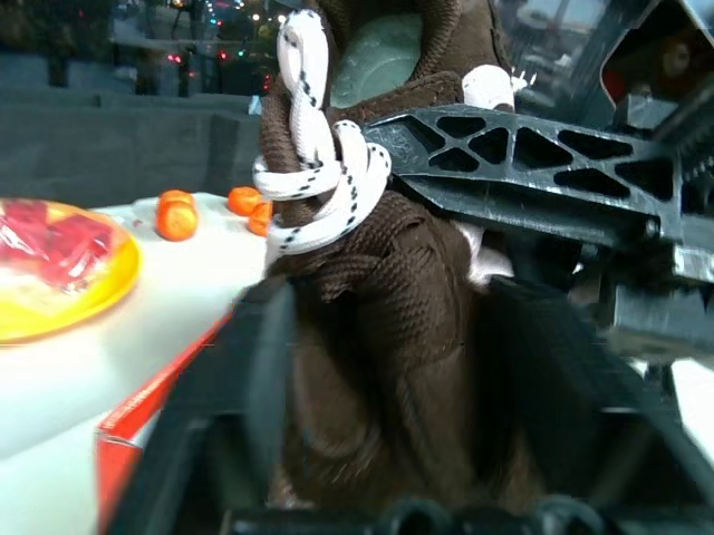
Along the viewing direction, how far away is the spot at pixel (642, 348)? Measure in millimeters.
102

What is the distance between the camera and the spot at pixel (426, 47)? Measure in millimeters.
132

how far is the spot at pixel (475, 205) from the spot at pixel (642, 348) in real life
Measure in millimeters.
52

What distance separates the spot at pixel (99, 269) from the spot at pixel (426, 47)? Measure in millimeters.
324

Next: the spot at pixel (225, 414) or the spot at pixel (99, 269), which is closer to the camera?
spot at pixel (225, 414)

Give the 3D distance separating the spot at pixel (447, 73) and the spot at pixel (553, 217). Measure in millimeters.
53

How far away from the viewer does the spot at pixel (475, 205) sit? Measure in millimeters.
99

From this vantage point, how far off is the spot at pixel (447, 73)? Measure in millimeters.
124

